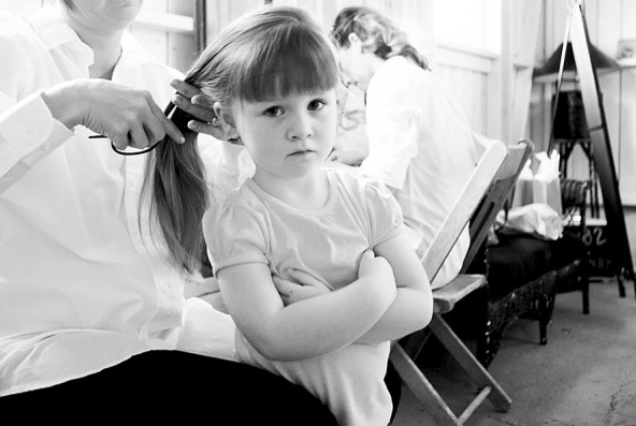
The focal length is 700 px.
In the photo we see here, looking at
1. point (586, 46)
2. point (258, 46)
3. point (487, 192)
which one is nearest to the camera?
point (258, 46)

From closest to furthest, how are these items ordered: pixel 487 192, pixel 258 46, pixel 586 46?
pixel 258 46
pixel 487 192
pixel 586 46

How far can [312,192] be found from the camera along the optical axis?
0.99m

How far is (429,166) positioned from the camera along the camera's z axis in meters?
2.40

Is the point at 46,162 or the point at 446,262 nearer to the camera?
the point at 46,162

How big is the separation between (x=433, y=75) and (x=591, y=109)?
6.56 feet

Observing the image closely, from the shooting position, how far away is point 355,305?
904 millimetres

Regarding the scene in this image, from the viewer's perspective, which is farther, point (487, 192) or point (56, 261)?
point (487, 192)

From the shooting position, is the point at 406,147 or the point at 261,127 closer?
the point at 261,127

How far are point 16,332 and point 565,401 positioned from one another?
6.10 ft

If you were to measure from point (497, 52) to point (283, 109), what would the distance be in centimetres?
379

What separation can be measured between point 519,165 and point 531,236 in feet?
3.19

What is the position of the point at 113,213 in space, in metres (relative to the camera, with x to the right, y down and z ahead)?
(-0.30, 0.00, 0.99)

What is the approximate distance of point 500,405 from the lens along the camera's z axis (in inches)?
89.4

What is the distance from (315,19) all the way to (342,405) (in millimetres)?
523

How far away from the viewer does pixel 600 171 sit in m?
3.89

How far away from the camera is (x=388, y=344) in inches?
39.9

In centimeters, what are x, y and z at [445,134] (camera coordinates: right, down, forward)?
(44, -27, 244)

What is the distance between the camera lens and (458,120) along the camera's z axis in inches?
101

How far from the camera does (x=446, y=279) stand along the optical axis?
2.14 meters

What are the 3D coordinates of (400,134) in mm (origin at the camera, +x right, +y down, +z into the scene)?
(262, -254, 2251)

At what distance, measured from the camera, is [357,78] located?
8.06 feet

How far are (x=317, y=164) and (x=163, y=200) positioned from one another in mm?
234
